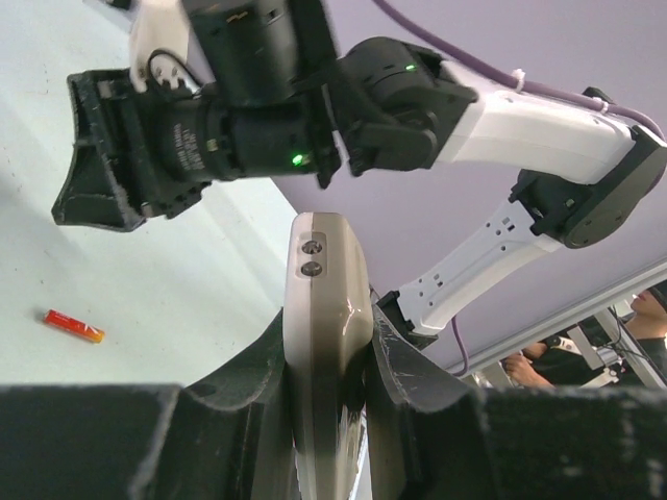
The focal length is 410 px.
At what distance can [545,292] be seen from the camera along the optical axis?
31.51 inches

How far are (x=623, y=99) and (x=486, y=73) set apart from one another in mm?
542

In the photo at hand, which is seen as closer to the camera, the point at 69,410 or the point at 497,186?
the point at 69,410

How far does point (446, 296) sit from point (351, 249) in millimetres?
401

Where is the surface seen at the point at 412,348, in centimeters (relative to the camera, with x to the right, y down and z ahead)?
(1.8, 2.3, 10.0)

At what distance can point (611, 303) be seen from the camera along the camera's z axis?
75.4 cm

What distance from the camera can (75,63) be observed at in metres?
0.498

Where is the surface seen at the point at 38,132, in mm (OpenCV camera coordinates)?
(-291, -117, 393)

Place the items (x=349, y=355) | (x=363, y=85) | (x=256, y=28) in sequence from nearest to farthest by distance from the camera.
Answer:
(x=349, y=355) < (x=256, y=28) < (x=363, y=85)

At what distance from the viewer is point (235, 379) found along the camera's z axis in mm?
81

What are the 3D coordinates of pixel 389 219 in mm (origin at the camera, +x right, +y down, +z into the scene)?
(107, -70, 837)

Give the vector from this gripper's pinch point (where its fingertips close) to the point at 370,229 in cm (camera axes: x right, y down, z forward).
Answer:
(7.1, -6.7, 70.3)

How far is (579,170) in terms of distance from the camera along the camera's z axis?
34.3cm

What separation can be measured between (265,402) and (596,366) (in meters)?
1.096

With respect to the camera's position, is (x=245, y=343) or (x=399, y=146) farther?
(x=245, y=343)

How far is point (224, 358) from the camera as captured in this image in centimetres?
42.9

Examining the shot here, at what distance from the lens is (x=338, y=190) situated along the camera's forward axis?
33.07 inches

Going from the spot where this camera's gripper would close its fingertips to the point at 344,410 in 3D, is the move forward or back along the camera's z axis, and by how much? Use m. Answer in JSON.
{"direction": "back", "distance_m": 0.048}

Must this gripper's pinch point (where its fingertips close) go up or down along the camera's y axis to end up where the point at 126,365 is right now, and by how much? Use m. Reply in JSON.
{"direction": "down", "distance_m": 0.075}

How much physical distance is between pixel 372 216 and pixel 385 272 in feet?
0.415

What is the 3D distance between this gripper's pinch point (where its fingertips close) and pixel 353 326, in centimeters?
5.6

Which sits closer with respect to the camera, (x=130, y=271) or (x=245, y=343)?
(x=130, y=271)

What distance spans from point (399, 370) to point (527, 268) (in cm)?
79.5

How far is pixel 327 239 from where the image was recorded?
0.110 m

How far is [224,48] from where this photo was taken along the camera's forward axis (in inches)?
7.77

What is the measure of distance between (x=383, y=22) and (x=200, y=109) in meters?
0.595

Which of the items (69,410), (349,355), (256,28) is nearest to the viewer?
(69,410)
